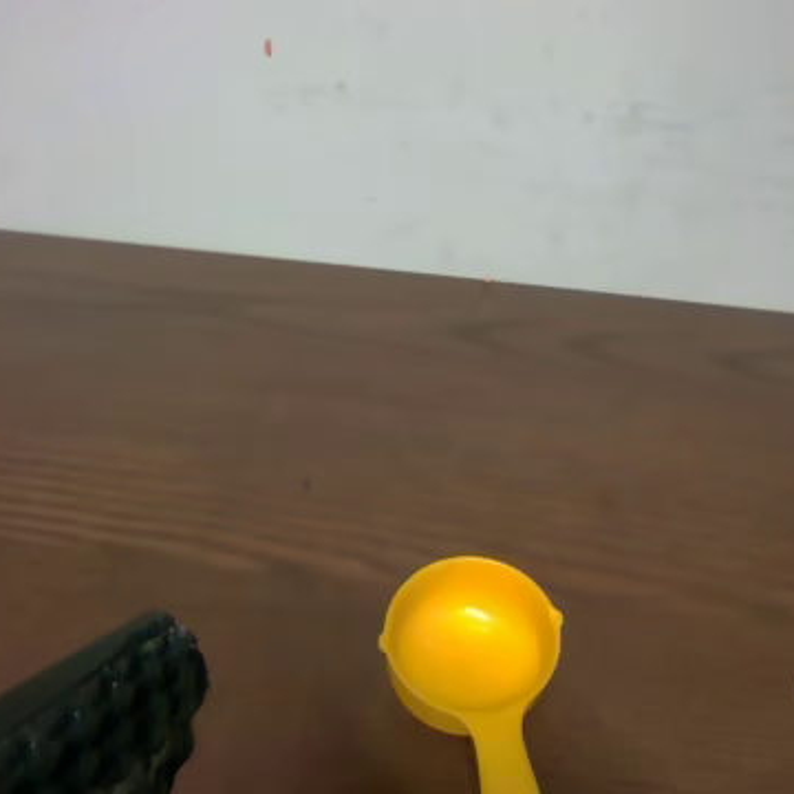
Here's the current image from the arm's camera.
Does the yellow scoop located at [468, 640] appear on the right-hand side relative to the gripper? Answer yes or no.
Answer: no
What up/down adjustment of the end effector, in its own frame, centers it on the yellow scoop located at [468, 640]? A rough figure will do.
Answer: Move 6 inches down.
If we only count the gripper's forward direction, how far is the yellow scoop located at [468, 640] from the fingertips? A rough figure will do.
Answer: 6 inches from the fingertips.
